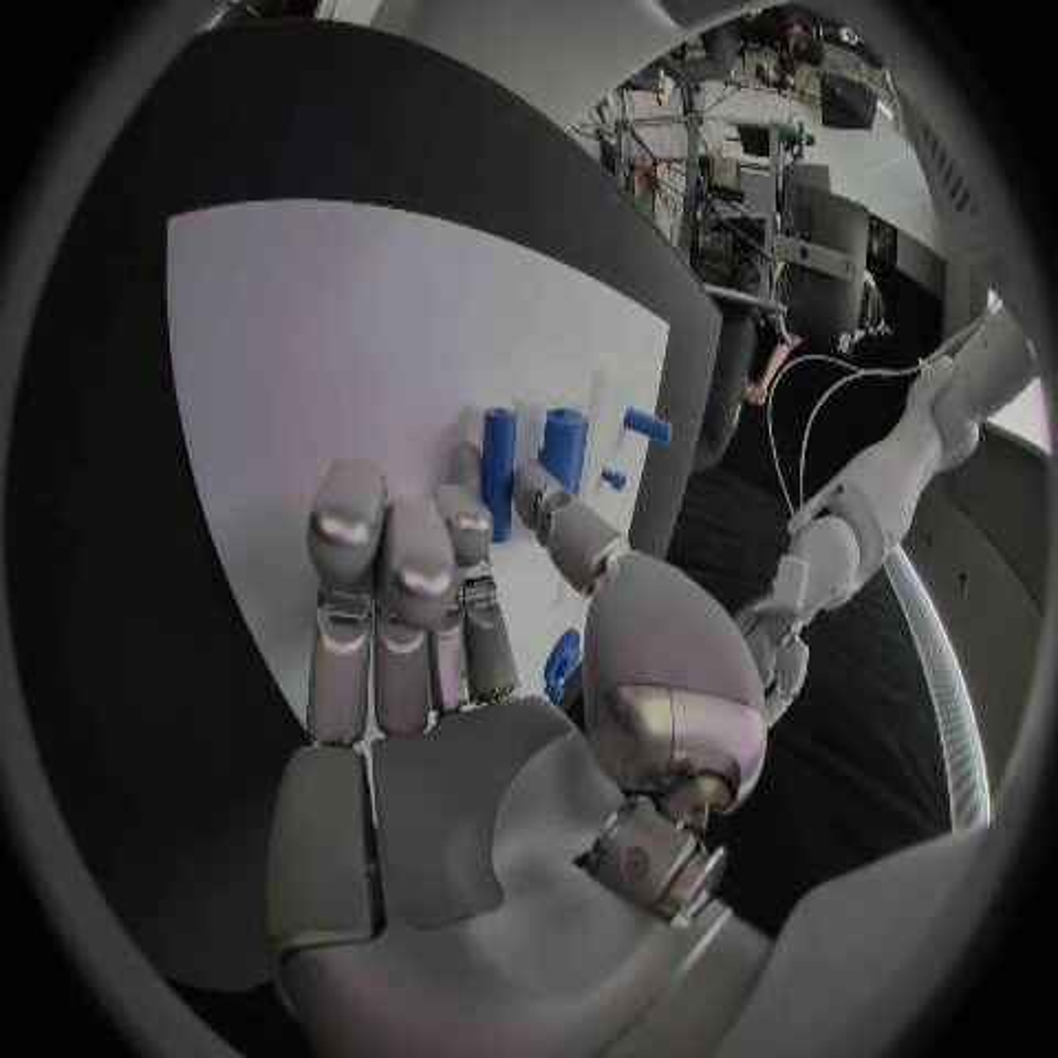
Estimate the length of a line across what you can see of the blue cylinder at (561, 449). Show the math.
Real size ≈ 2.5 cm
Edge pixels: (542, 446), (586, 453)
Size in pixels = √((586 - 542)² + (453 - 446)²) = 45 px
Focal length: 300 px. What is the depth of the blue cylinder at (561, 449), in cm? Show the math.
Depth = focal length × real size / size in pixels = 300 × 2.5 / 45 = 16.7 cm
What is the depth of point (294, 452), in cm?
8.6
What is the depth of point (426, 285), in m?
0.100
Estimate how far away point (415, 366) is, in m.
0.110
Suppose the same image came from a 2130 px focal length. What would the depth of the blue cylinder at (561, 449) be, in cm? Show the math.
Depth = focal length × real size / size in pixels = 2130 × 2.5 / 45 = 118.3 cm
